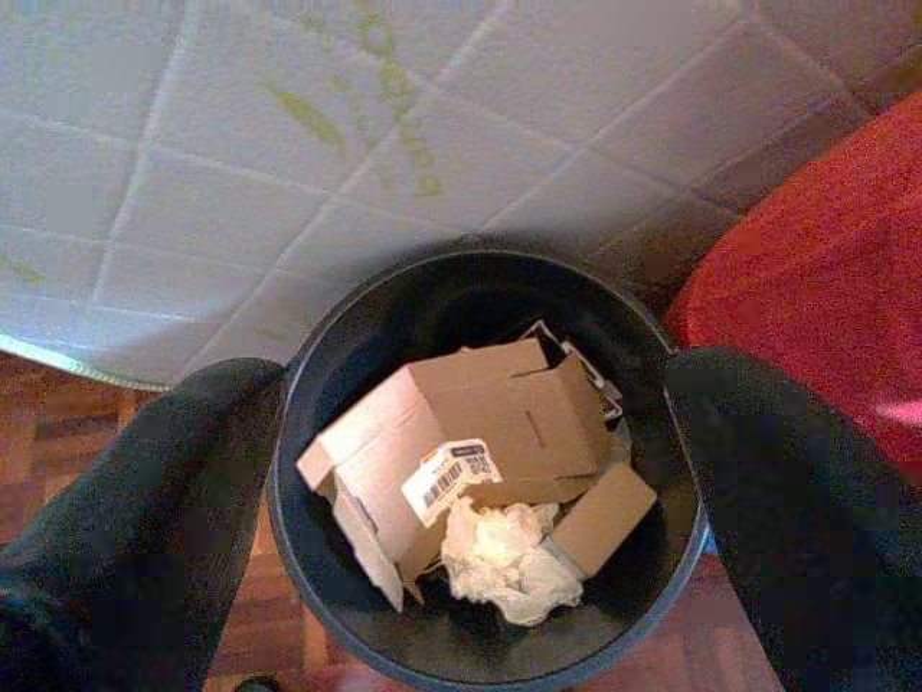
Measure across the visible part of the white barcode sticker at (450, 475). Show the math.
Physical span ≈ 6.9 cm
Edge pixels: (410, 502), (488, 451)
Apparent span = √((488 - 410)² + (502 - 451)²) = 93 px
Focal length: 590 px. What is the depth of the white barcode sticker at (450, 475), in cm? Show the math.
Distance from the camera = focal length × physical span / apparent span = 590 × 6.9 / 93 = 43.8 cm
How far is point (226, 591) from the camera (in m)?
0.080
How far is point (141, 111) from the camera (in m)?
0.242
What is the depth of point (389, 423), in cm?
42.5
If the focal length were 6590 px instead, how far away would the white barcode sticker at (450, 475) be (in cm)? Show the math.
Distance from the camera = focal length × physical span / apparent span = 6590 × 6.9 / 93 = 488.9 cm
